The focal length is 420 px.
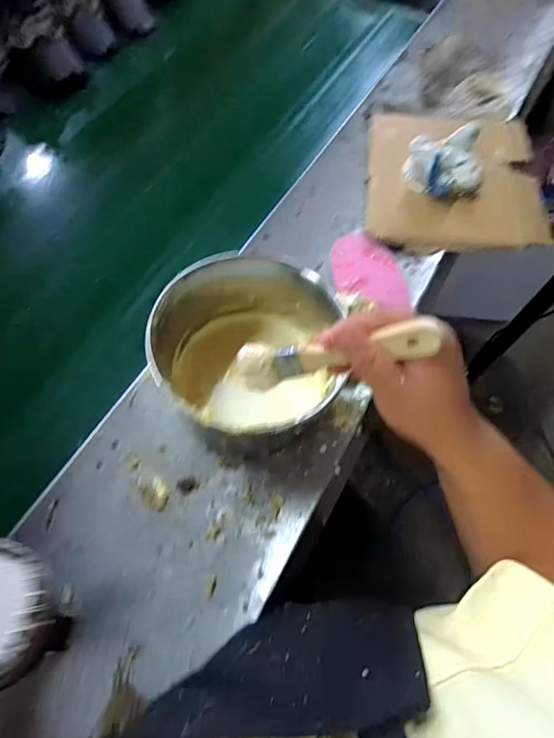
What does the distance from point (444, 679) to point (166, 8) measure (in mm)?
1265

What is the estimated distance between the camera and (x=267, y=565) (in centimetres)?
38.2

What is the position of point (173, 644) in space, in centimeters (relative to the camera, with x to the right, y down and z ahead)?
(-8.8, 23.6, 35.8)

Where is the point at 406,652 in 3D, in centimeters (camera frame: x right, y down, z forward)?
(7.1, 15.5, 22.9)

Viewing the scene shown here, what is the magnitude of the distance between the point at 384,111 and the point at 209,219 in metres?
0.34

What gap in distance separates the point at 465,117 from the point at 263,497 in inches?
28.07

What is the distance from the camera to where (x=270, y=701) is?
0.23 m

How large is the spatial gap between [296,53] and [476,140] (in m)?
0.52

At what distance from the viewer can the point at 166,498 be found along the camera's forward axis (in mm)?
410

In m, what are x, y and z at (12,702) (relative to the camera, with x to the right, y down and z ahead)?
(-0.211, 0.267, 0.335)

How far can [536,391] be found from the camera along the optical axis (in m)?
1.34

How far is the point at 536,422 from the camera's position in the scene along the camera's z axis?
1.31 metres

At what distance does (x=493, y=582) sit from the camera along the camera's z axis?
25.9 cm

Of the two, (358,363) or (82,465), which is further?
(82,465)

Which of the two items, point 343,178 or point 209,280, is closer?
point 209,280

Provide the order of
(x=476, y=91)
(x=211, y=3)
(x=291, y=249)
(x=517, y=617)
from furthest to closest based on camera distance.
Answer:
(x=211, y=3), (x=476, y=91), (x=291, y=249), (x=517, y=617)

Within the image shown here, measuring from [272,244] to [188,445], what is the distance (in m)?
0.29

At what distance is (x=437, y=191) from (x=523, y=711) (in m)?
0.56

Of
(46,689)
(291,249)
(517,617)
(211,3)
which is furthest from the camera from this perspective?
(211,3)

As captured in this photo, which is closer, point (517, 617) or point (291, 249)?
point (517, 617)

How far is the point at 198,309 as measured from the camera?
0.43m

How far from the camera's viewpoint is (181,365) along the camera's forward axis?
436 mm

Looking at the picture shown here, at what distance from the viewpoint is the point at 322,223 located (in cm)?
59.2
